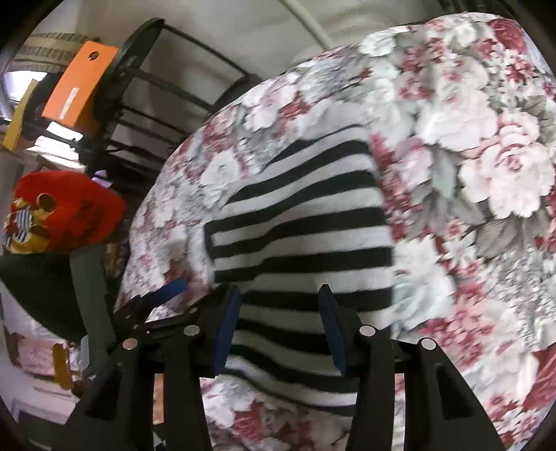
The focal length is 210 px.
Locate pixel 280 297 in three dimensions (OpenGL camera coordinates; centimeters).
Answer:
(0.2, -5.0, -16.3)

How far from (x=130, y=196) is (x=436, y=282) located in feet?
3.693

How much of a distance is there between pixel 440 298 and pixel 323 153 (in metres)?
0.143

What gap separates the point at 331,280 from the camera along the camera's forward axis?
141 millimetres

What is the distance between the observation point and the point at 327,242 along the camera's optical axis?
0.148m

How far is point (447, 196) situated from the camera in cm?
11.3

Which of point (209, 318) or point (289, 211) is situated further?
point (289, 211)

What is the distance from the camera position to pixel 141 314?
0.585ft

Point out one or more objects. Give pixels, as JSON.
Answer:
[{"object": "orange box", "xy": [80, 90]}, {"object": "floral cloth", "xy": [468, 156]}]

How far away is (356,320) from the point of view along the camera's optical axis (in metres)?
0.084

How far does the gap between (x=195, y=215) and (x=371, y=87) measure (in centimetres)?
32.3

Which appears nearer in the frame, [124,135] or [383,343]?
[383,343]

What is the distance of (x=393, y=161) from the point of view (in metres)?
0.145

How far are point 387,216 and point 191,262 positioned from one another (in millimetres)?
298

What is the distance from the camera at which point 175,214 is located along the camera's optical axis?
389 millimetres

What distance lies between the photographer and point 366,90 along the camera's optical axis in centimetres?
15.7

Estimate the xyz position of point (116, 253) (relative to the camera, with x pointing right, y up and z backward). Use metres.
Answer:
(-0.727, -0.084, -0.753)

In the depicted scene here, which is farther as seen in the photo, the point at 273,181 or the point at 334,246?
the point at 273,181
